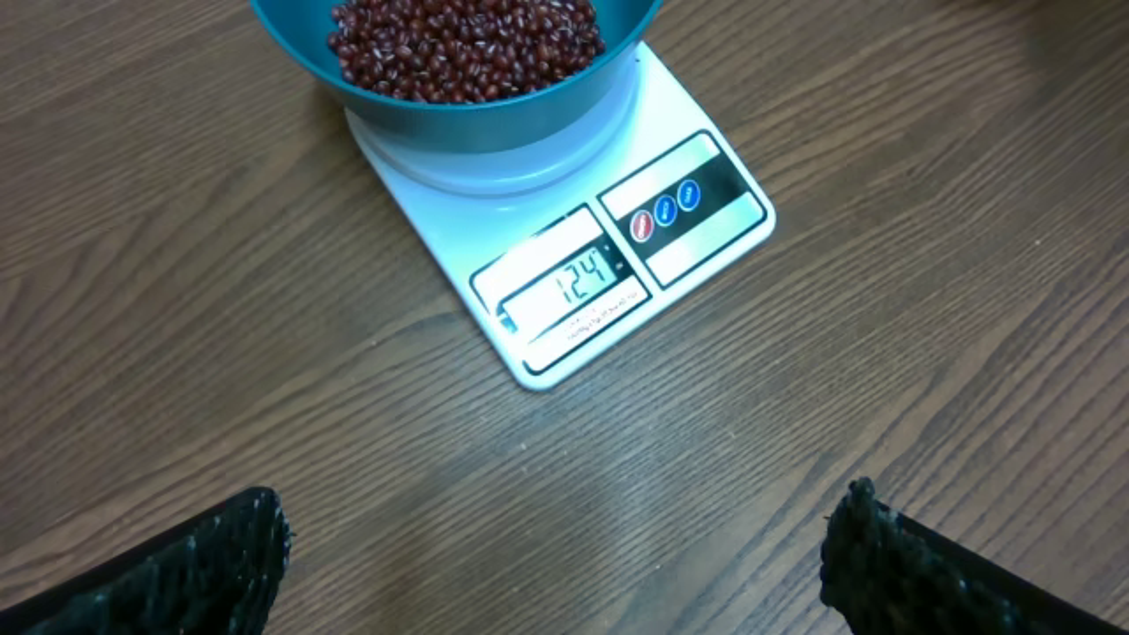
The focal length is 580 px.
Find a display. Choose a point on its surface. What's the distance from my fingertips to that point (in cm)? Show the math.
Where the fingertips would meet: pixel (561, 521), depth ≈ 9.5 cm
Display: pixel (558, 293), depth ≈ 26.5 cm
Forward = object depth - fingertip depth = 26.5 - 9.5 = 17.0 cm
Right of the fingertips ≈ -0.3 cm
Down from the fingertips ≈ -4.5 cm
Total distance = sqrt(forward^2 + right^2 + down^2) = sqrt(17.0^2 + (-0.3)^2 + (-4.5)^2) = 17.6 cm
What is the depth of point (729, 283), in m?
0.288
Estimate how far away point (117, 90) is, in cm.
30.9
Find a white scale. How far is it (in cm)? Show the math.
Pixel: (577, 226)
Opposite edges: (438, 258), (685, 91)
Size in the image = sqrt((685 - 438)^2 + (258 - 91)^2) = 298 px
Actual size ≈ 15.0 cm
Distance from the camera = focal length * actual size / size in the image = 580 * 15.0 / 298 = 29.2 cm
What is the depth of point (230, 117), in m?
0.306
